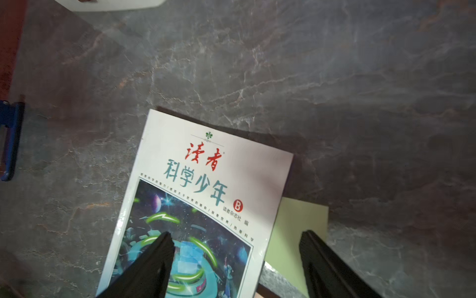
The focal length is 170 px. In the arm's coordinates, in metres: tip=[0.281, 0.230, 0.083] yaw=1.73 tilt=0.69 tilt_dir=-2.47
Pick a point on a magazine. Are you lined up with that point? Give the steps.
Magazine: at (206, 193)
Going straight down, the gripper lands at: (264, 212)
Error right in the picture: about -0.064 m
Error up in the picture: about 0.013 m
Picture right, in the arm's axes = (cos(yaw), sin(yaw)) = (cos(1.73), sin(1.73)) = (-0.159, 0.987)
Picture up, in the arm's axes = (-sin(yaw), cos(yaw)) = (-0.987, -0.159)
Move = error right * picture right + error up * picture up = -0.064 * (-0.159, 0.987) + 0.013 * (-0.987, -0.159) = (-0.003, -0.065) m
Goal = tip + move = (0.281, 0.230) + (-0.003, -0.065) = (0.278, 0.165) m
Distance to move = sqrt((-0.003)^2 + (-0.065)^2) = 0.065 m
Lined up (within 0.02 m)? 0.065 >= 0.02, so no
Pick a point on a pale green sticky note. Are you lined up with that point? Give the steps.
Pale green sticky note: at (296, 232)
Going straight down, the gripper lands at: (264, 212)
Error right in the picture: about 0.029 m
Error up in the picture: about -0.014 m
Picture right, in the arm's axes = (cos(yaw), sin(yaw)) = (cos(1.73), sin(1.73)) = (-0.159, 0.987)
Picture up, in the arm's axes = (-sin(yaw), cos(yaw)) = (-0.987, -0.159)
Move = error right * picture right + error up * picture up = 0.029 * (-0.159, 0.987) + (-0.014) * (-0.987, -0.159) = (0.009, 0.031) m
Goal = tip + move = (0.281, 0.230) + (0.009, 0.031) = (0.290, 0.261) m
Distance to move = sqrt(0.009^2 + 0.031^2) = 0.032 m
Lined up (within 0.02 m)? 0.032 >= 0.02, so no
